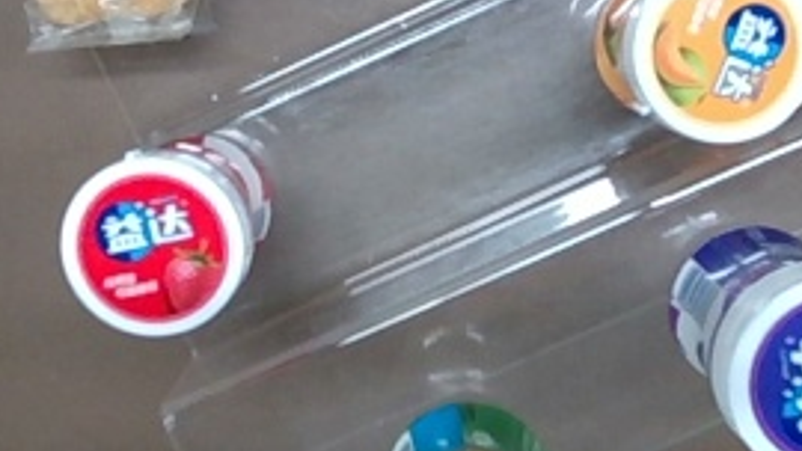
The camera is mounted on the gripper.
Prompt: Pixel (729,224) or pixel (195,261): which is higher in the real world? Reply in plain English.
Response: Pixel (195,261) is higher.

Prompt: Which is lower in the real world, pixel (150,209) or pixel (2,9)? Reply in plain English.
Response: It's pixel (2,9).

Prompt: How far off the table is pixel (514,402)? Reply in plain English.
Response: Its height is 14.6 cm.

